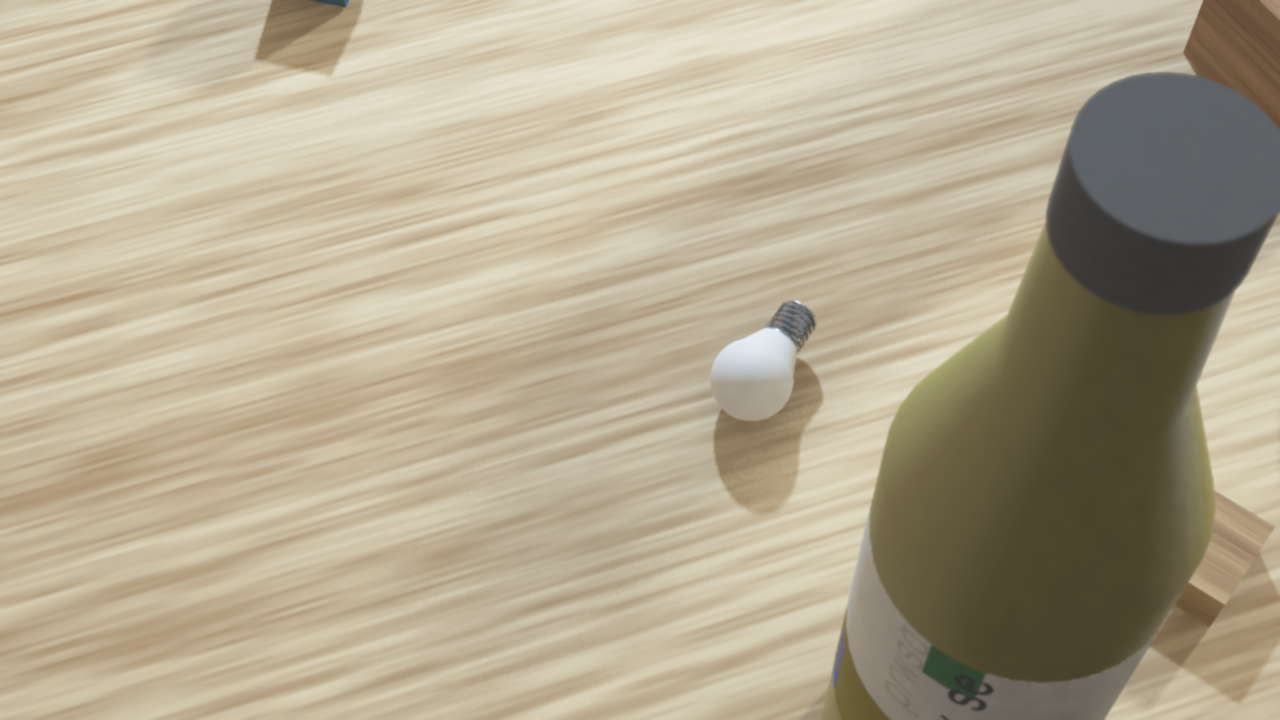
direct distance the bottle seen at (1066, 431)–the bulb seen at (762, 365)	19.6 cm
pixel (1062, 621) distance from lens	30.0 cm
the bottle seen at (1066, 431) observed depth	27.4 cm
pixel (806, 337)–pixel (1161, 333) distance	23.7 cm
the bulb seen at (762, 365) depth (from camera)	46.7 cm
